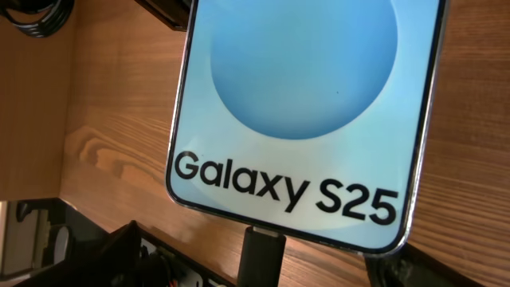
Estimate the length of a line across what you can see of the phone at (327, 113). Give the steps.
Real span ~ 7.0 cm
Edge pixels: (179, 90), (426, 130)
Span in the image = sqrt((426 - 179)**2 + (130 - 90)**2) = 250 px
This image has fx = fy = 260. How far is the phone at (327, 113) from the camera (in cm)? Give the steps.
Depth = focal length * real span / span in the image = 260 * 7.0 / 250 = 7.3 cm
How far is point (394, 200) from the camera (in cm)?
6.3
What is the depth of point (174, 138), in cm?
8.3
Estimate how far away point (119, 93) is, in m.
0.611
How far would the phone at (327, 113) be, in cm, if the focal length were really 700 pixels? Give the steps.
Depth = focal length * real span / span in the image = 700 * 7.0 / 250 = 19.6 cm
